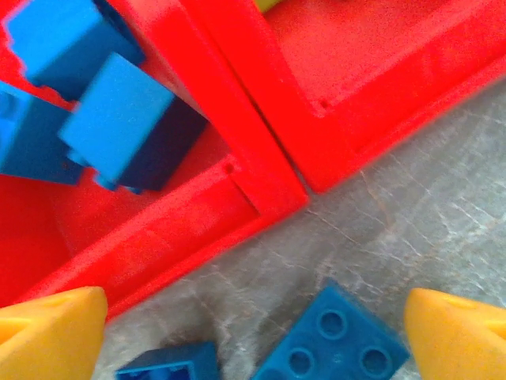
Q1. As the camera sees it, on which side, right or left, is the blue brick located at (x=190, y=362) free to be touched without a sideways swipe also catching the blue lego located at (x=66, y=39)?
A) left
B) right
A1. B

Q2. Would a sideways shift to the camera's right take the gripper toward or away from the blue lego located at (x=66, y=39)?
A) toward
B) away from
A2. B

